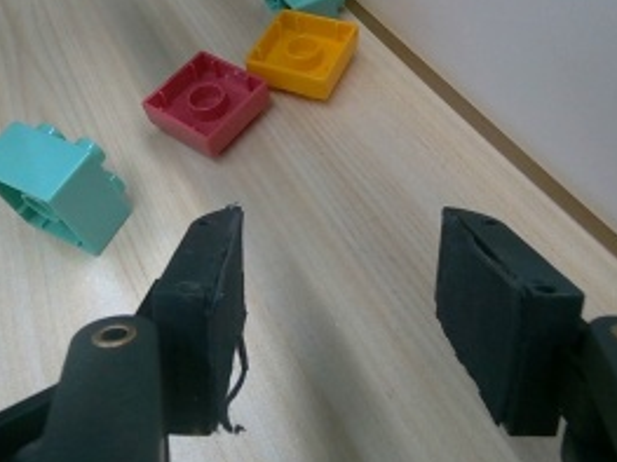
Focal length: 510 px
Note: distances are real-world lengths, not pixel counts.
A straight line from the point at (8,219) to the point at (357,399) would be 129 millimetres long.
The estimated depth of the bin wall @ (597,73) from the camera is 117 millimetres.
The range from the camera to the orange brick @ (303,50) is 191 millimetres.
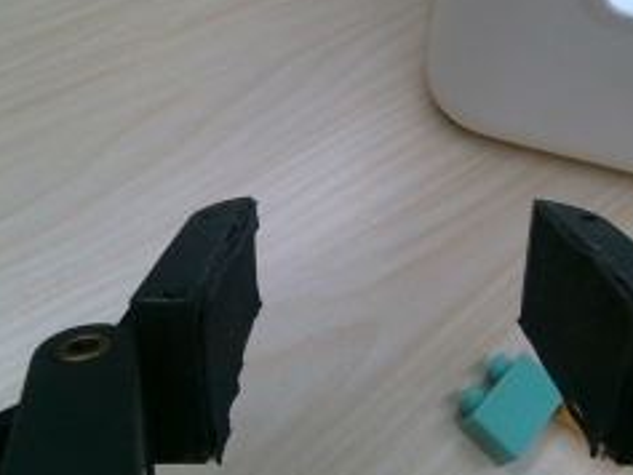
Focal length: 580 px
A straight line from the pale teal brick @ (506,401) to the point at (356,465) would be 53 millimetres long.
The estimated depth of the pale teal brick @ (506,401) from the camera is 189 millimetres.
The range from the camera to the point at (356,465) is 190 millimetres.
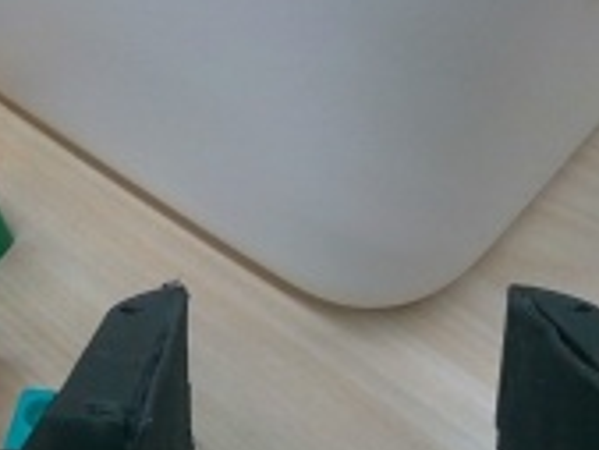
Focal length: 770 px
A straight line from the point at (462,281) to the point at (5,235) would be 126 millimetres long.
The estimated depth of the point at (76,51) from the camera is 192 millimetres.
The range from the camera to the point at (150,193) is 213 millimetres.
